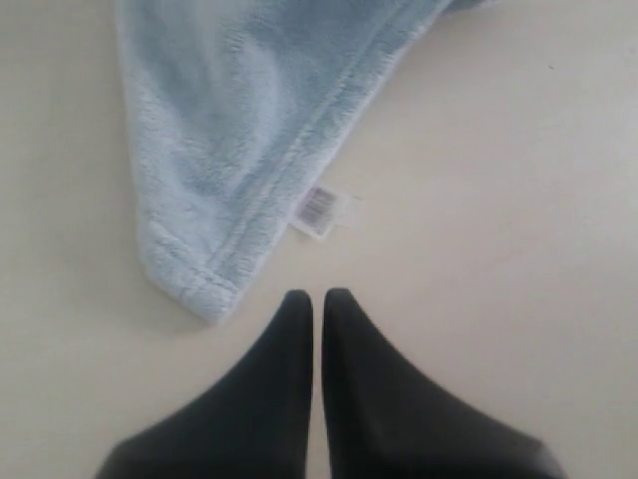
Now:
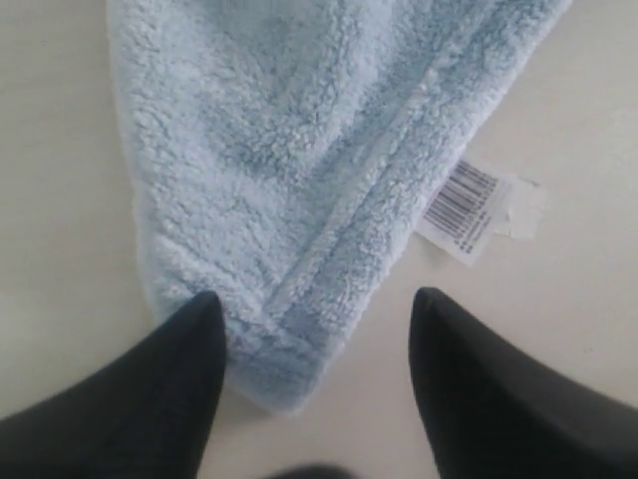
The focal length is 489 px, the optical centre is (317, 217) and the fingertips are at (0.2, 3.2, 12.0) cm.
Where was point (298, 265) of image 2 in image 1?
[226, 242]
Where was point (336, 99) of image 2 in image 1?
[245, 153]
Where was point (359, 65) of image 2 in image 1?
[258, 136]
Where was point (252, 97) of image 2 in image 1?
[202, 152]
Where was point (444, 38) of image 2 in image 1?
[303, 122]
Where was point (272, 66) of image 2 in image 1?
[213, 137]
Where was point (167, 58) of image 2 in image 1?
[158, 134]
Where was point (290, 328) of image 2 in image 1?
[221, 274]
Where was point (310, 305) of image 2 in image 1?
[232, 262]
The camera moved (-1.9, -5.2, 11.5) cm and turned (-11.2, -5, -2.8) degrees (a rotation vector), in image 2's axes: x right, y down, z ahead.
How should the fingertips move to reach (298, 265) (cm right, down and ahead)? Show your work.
Same point in image 1: (226, 242)
Lens distortion: small
With the camera's turn undone = (226, 242) rotated by (11.2, 5, 2.8) degrees = (270, 143)
Parallax in y = 143 − 265 = -122 px
Pixels from centre = 143 − 217 = -74 px
Depth = (focal length × move down − pixels from centre × move ahead) ÷ parallax = (489 × (-5.2) − (-74) × 11.5) ÷ (-122) = (-2542.8 − (-851)) ÷ (-122) = -1691.8 ÷ (-122) = 13.9 cm
Right of the camera = (x − centre x) × depth ÷ focal length = (298 − 317) × 13.9 ÷ 489 = -0.5 cm
Down from the camera = (y − centre y) × depth ÷ focal length = (265 − 217) × 13.9 ÷ 489 = 1.4 cm
Offset = (right, down, depth) − fingertips = (-0.5, 1.4, 13.9) − (0.2, 3.2, 12.0) = (-0.7, -1.8, 1.9) cm
Would closing now pinch that exact spot? no
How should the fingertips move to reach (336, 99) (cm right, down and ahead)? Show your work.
Same point in image 1: (245, 153)
Lens distortion: small
With the camera's turn undone = (245, 153) rotated by (11.2, 5, 2.8) degrees = (292, 50)
Parallax in y = 50 − 99 = -49 px
Pixels from centre = 50 − 217 = -167 px
Depth = (focal length × move down − pixels from centre × move ahead) ÷ parallax = (489 × (-5.2) − (-167) × 11.5) ÷ (-49) = (-2542.8 − (-1920.5)) ÷ (-49) = -622.3 ÷ (-49) = 12.7 cm
Right of the camera = (x − centre x) × depth ÷ focal length = (336 − 317) × 12.7 ÷ 489 = 0.5 cm
Down from the camera = (y − centre y) × depth ÷ focal length = (99 − 217) × 12.7 ÷ 489 = -3.1 cm
Offset = (right, down, depth) − fingertips = (0.5, -3.1, 12.7) − (0.2, 3.2, 12.0) = (0.3, -6.3, 0.7) cm
Would closing now pinch that exact spot? no
